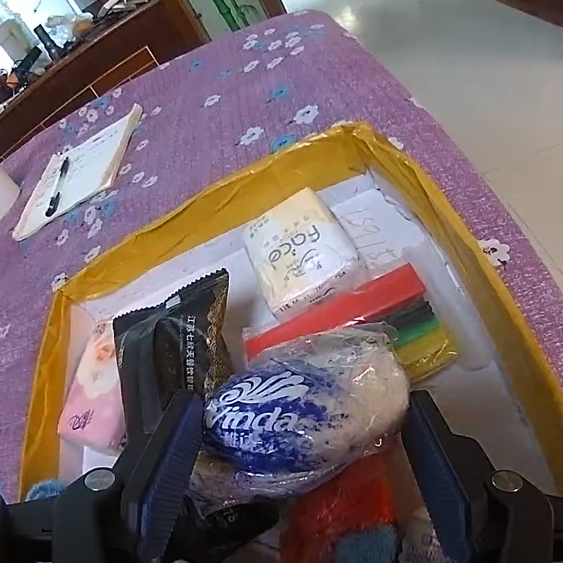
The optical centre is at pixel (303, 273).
Relative to the camera, where is the white tissue pack? Axes are x right, y down, z forward; units are mm.
=> 1, -18, 202
